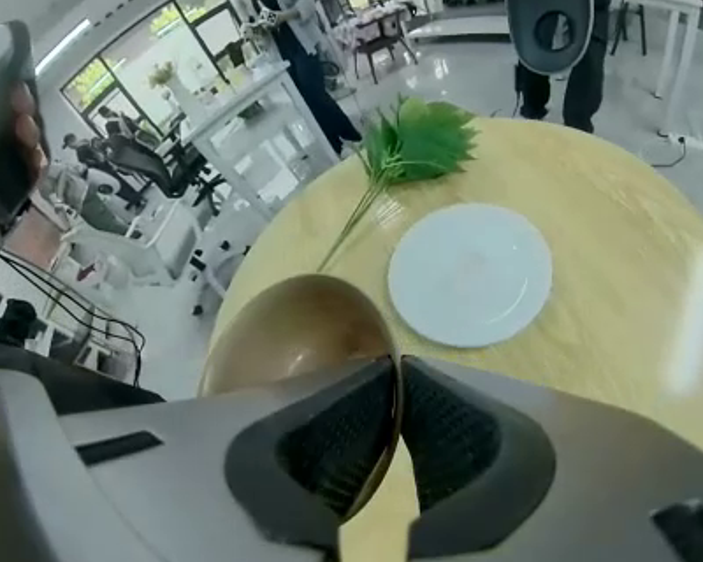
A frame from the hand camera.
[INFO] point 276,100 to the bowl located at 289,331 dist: 1606 millimeters
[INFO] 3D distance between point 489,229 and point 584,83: 1159 millimeters
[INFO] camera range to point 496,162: 271 millimeters
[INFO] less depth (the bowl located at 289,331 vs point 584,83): The bowl located at 289,331
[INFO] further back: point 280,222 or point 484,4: Point 484,4
